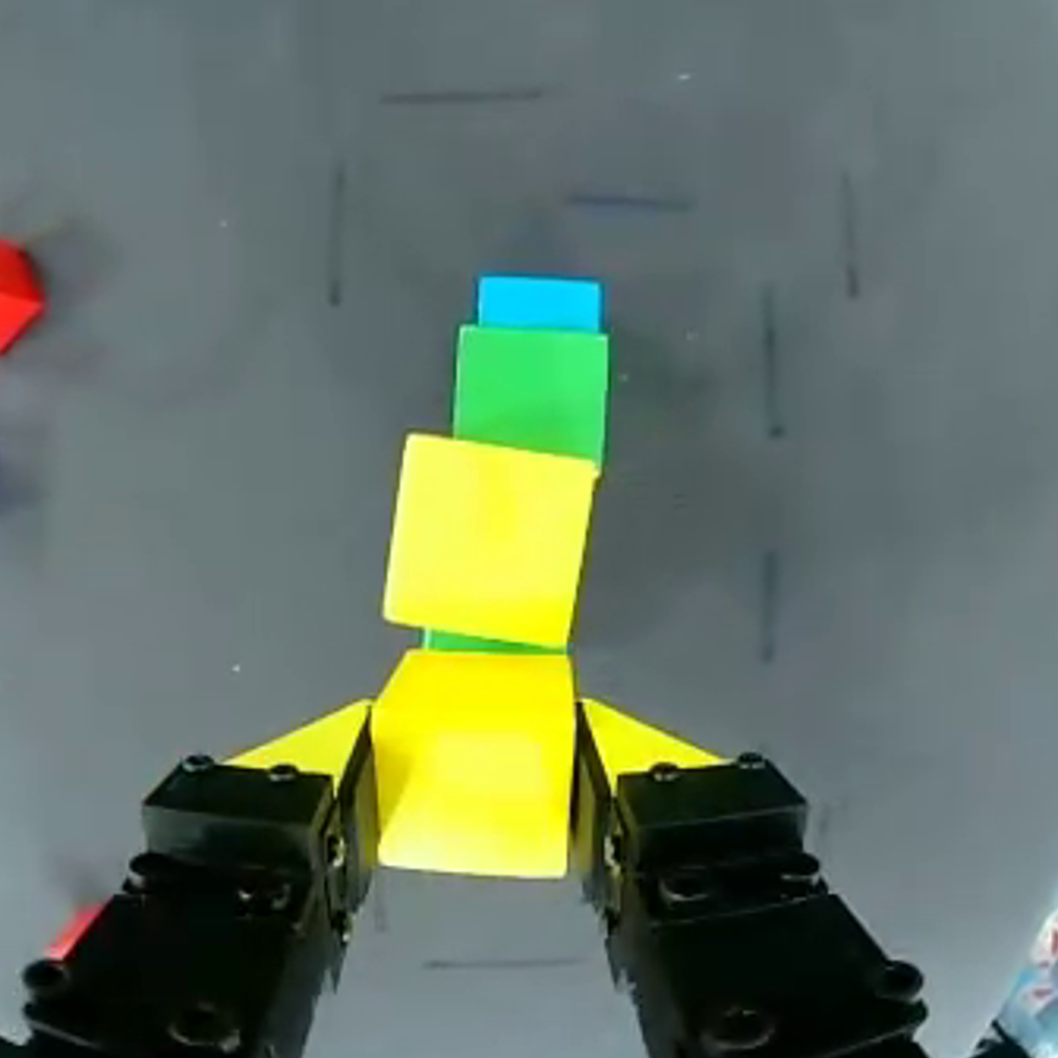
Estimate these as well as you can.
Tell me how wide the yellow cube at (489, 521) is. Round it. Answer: 1 inch.
